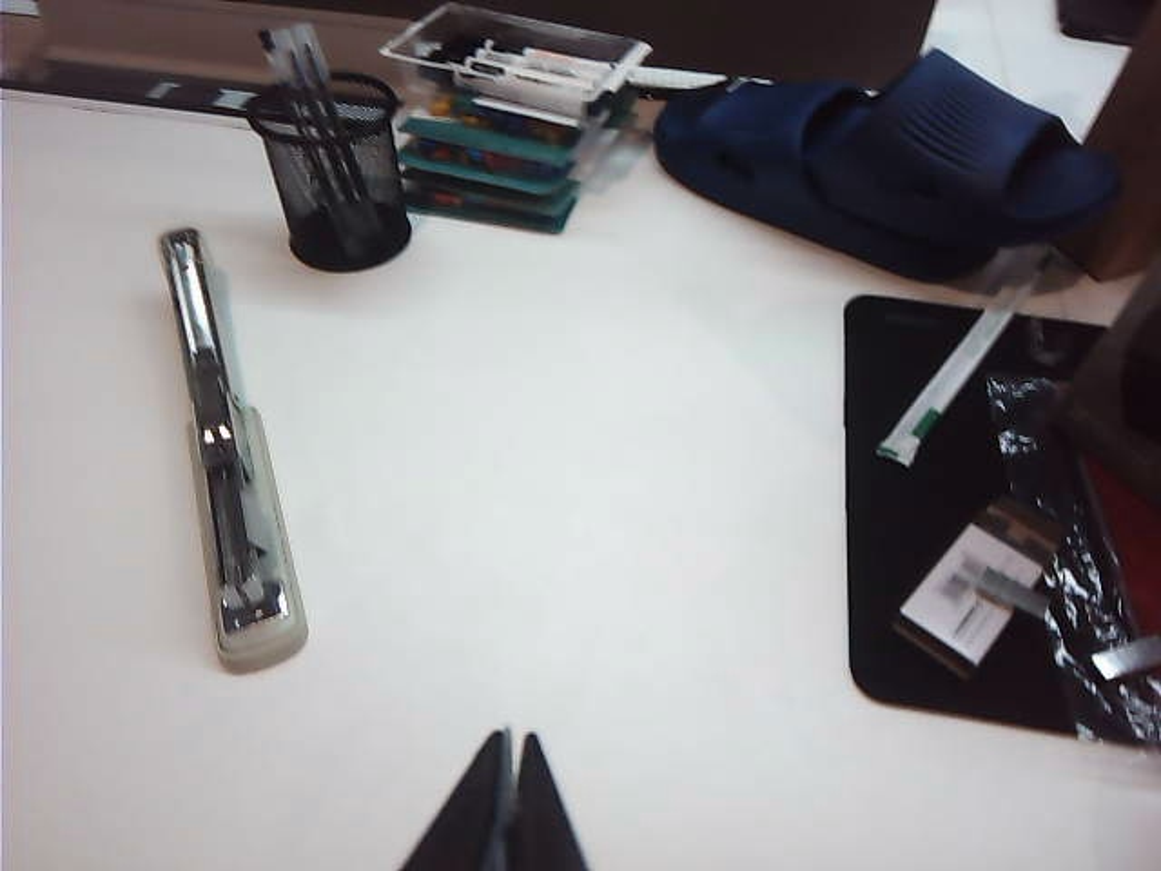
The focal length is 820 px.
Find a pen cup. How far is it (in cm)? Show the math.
Location: (336, 167)
Opposite edges: (277, 184), (398, 163)
Size in the image = √((398 - 277)² + (184 - 163)²) = 123 px
Physical size ≈ 7.7 cm
Depth = focal length × physical size / size in the image = 820 × 7.7 / 123 = 51.3 cm
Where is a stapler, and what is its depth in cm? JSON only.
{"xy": [229, 476], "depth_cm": 40.2}
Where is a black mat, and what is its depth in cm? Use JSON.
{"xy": [944, 510], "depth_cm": 42.8}
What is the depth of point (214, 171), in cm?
63.3
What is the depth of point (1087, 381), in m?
0.434
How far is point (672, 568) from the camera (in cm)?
40.4
